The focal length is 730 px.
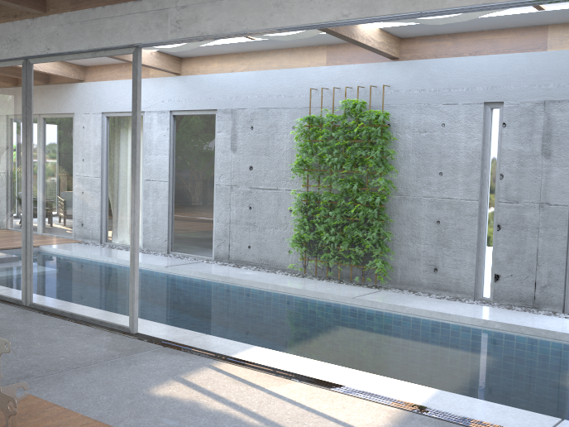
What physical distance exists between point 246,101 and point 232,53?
88 centimetres

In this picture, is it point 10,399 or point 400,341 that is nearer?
point 10,399

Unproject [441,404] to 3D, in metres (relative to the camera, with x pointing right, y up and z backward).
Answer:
(1.13, -1.38, -5.30)

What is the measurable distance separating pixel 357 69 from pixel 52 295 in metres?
5.12

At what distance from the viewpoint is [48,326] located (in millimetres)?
7266

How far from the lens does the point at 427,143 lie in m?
9.61

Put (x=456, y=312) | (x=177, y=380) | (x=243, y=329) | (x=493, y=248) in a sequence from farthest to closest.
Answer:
(x=493, y=248), (x=456, y=312), (x=243, y=329), (x=177, y=380)

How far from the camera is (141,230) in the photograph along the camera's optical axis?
13.2 m

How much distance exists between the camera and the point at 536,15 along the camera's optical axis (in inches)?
328

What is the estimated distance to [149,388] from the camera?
5.43 m

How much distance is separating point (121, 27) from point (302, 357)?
345 centimetres

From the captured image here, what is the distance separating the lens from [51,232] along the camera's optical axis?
7828mm

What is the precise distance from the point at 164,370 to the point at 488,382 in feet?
8.73

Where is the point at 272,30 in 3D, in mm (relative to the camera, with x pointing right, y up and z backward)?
(-95, 1437, -5761)

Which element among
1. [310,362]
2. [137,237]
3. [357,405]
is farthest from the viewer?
[137,237]

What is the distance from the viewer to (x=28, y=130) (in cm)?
800

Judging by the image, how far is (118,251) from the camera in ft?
23.5

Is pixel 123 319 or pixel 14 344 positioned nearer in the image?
pixel 14 344

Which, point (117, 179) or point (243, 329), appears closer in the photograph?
point (117, 179)

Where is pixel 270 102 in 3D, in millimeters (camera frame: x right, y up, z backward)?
(-222, 1697, -11198)

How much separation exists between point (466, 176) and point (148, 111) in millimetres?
6074

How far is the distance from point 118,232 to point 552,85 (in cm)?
523

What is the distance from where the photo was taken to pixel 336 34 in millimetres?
8792
